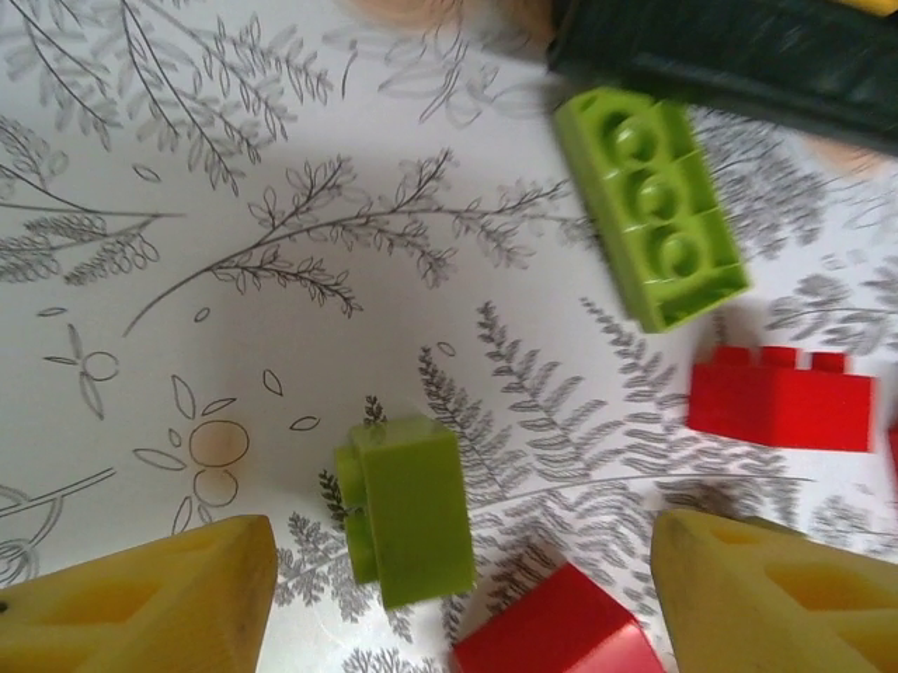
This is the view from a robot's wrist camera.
> Scanning the photo from right to left, which object comes up first: the green brick seen at (403, 512) or the red brick seen at (554, 631)?
the red brick
> If the picture were mirrored vertically, on which side of the red brick seen at (554, 631) would the green brick seen at (403, 512) show up, right or left?
left
